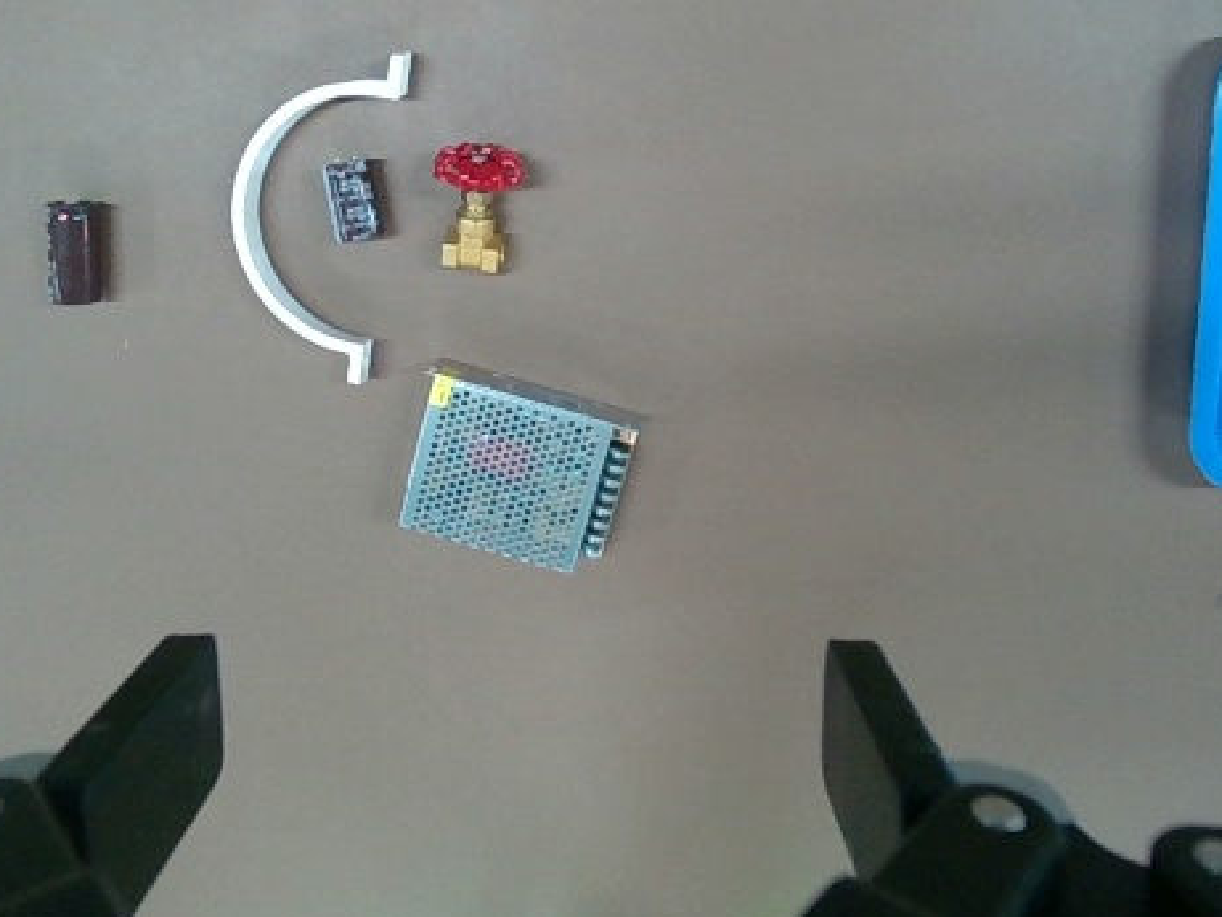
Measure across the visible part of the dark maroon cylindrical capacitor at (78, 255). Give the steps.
Real span ≈ 6.2 cm
Endpoints: (78, 202), (78, 303)
Apparent span = 303 - 202 = 101 px
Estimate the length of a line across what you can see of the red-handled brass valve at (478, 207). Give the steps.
Real span ≈ 7.2 cm
Endpoints: (478, 144), (478, 269)
Apparent span = 269 - 144 = 125 px
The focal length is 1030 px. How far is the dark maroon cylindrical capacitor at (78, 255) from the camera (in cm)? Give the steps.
Distance = focal length · real span / apparent span = 1030 · 6.2 / 101 = 63.2 cm
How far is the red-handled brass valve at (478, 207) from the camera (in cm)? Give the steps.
Distance = focal length · real span / apparent span = 1030 · 7.2 / 125 = 59.3 cm
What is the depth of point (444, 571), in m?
0.664
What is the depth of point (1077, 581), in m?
0.637
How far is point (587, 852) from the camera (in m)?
0.694
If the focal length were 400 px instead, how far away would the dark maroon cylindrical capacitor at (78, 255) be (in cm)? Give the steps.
Distance = focal length · real span / apparent span = 400 · 6.2 / 101 = 24.6 cm
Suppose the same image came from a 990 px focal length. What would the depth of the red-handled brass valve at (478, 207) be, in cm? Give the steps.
Distance = focal length · real span / apparent span = 990 · 7.2 / 125 = 57.0 cm
